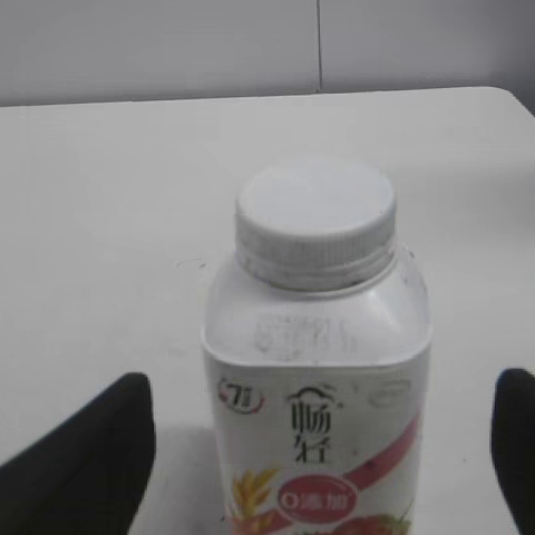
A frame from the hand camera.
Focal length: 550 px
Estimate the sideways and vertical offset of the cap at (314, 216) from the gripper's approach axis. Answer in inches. left 0.1, up 1.5
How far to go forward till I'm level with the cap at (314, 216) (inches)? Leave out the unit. 0.7
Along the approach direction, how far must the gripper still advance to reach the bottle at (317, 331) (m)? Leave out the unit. 0.010
